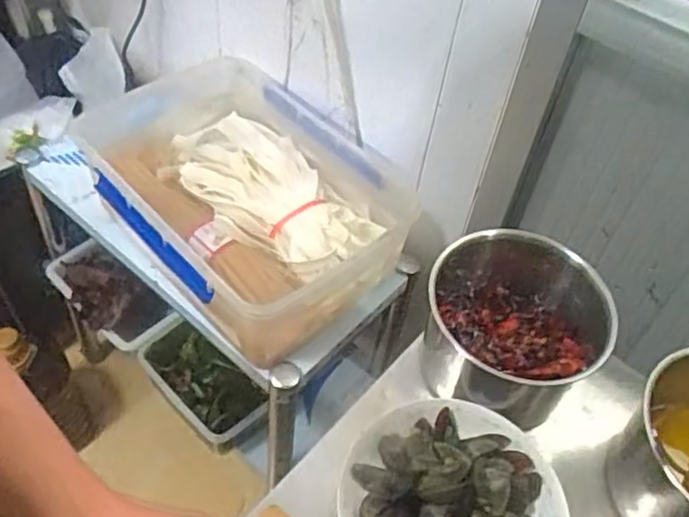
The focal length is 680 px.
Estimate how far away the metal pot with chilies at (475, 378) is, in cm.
60.7
